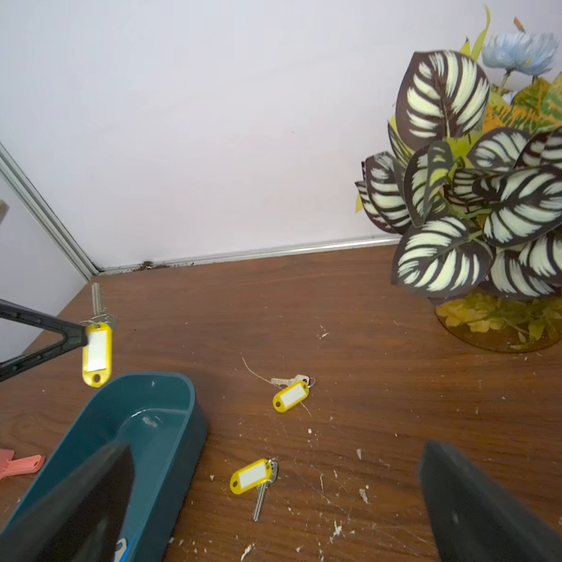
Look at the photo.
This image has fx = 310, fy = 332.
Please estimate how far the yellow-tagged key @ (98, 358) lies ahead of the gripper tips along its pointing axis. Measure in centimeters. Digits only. 14.5
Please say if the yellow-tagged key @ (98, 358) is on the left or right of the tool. left
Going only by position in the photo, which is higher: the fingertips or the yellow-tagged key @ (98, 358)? the yellow-tagged key @ (98, 358)
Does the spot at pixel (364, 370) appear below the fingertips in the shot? no
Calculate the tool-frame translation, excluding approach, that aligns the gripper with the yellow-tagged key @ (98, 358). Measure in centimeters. left: 14.5 / down: 8.1
